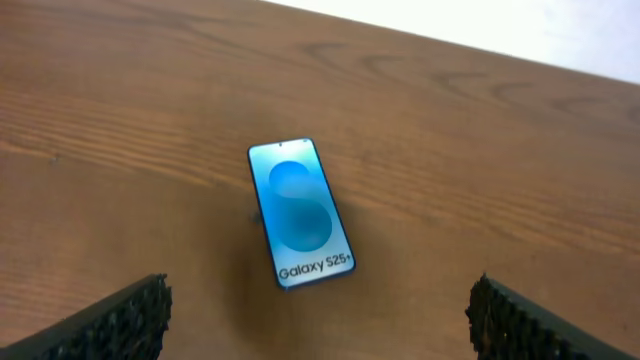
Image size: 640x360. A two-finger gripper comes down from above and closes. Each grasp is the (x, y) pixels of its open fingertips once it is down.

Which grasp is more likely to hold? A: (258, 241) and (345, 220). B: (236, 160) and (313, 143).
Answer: A

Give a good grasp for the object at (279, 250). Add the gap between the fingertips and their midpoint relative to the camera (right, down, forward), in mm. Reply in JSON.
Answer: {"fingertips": [[252, 216], [338, 199]], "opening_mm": 90, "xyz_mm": [-26, 28, 330]}

